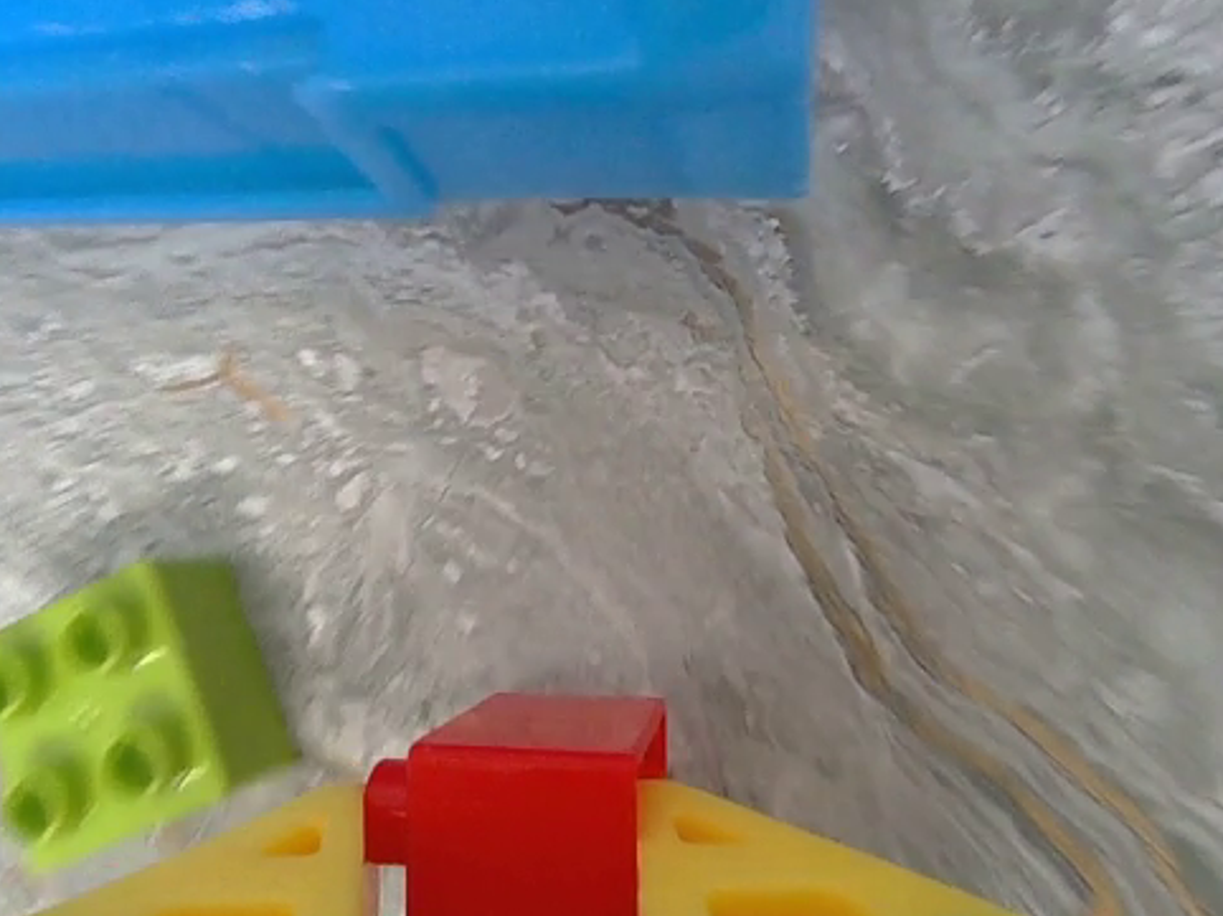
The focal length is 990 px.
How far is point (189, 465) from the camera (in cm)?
14.6
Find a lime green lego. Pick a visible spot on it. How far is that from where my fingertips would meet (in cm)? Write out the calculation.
Where the fingertips would meet: at (499, 838), depth ≈ 9.3 cm
Lime green lego: at (125, 704), depth ≈ 12.4 cm
Forward = object depth − fingertip depth = 12.4 − 9.3 = 3.1 cm
Right of the fingertips ≈ -4.7 cm
Down from the fingertips ≈ -0.5 cm
Distance = √(forward² + right² + down²) = √(3.1² + (-4.7)² + (-0.5)²) = 5.7 cm
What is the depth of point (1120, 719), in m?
0.11
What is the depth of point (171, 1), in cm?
8.5
